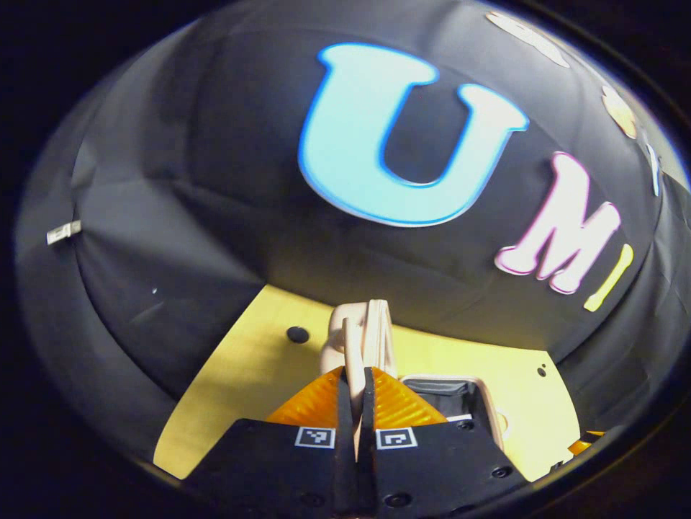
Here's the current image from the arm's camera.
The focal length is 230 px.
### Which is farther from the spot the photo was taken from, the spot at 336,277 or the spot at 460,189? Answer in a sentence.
The spot at 336,277 is the more distant one.

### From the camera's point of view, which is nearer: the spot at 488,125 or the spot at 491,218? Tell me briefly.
The spot at 488,125.

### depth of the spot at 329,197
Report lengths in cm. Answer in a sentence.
Its depth is about 33.9 centimetres.

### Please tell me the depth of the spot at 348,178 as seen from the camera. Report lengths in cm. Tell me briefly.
Depth: 31.7 centimetres.

